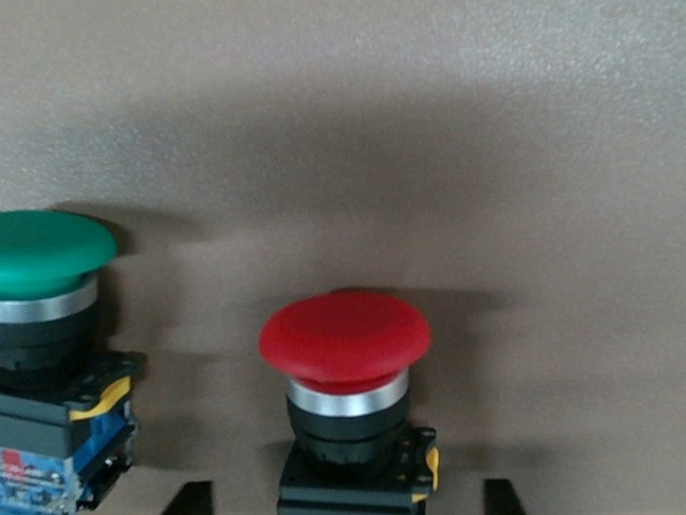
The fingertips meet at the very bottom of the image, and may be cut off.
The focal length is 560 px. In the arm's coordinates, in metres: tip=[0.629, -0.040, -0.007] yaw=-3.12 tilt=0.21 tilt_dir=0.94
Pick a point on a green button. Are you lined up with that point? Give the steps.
Green button: at (19, 249)
Spot straight below the gripper: (347, 498)
Error right in the picture ≈ -0.067 m
Error up in the picture ≈ 0.079 m
Picture right, in the arm's axes = (cos(yaw), sin(yaw)) = (cos(-3.12), sin(-3.12)) = (-1.000, -0.022)
Picture up, in the arm's axes = (-sin(yaw), cos(yaw)) = (0.022, -1.000)
Move = error right × picture right + error up × picture up = -0.067 × (-1.000, -0.022) + 0.079 × (0.022, -1.000) = (0.069, -0.078) m
New position = tip + move = (0.629, -0.040) + (0.069, -0.078) = (0.698, -0.118) m
Length of the move = √(0.069² + (-0.078)²) = 0.104 m
Lined up (within 0.02 m)? 0.104 ≥ 0.02, so no
